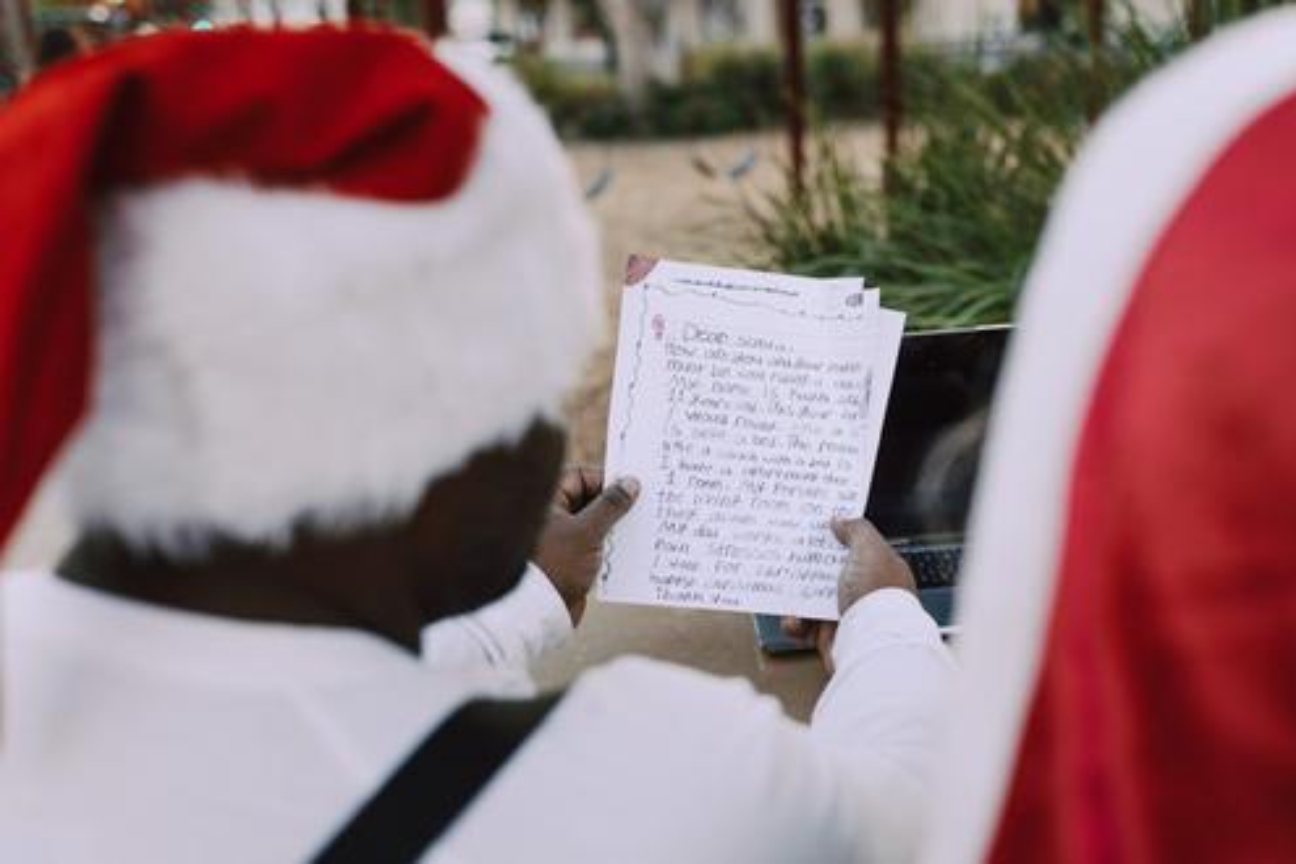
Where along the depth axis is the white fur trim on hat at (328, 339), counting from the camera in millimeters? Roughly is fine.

1134 millimeters from the camera.

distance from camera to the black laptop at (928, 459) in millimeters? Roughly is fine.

Its depth is about 1794 millimeters.

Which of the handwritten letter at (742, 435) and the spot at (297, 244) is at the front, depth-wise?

The nearer one is the spot at (297, 244).

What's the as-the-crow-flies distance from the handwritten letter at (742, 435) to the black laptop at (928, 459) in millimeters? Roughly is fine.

Approximately 257 millimeters.

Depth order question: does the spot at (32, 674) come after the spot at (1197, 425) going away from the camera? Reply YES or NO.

YES

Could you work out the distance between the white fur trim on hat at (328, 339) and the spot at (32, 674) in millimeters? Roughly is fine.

I'd say 248 millimeters.

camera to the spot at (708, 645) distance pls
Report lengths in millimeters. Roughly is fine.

About 1858 millimeters from the camera.

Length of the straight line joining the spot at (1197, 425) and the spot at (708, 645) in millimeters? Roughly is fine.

It comes to 898 millimeters.

